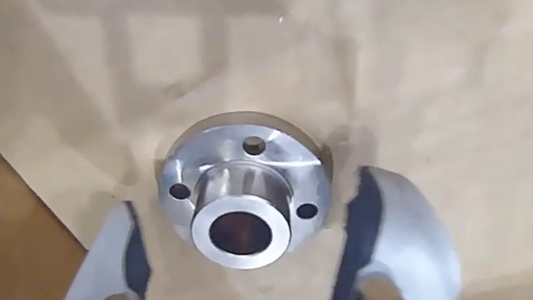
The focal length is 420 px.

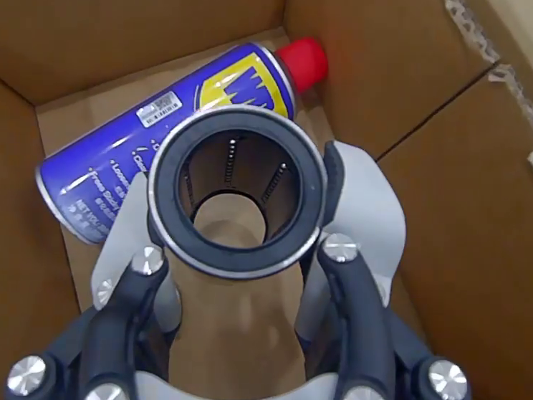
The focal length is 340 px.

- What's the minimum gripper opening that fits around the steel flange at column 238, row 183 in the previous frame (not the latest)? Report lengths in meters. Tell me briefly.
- 0.052m
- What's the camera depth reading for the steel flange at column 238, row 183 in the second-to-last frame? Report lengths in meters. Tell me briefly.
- The depth is 0.120m.
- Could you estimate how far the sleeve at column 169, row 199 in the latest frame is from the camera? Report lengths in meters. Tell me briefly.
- Depth: 0.097m.
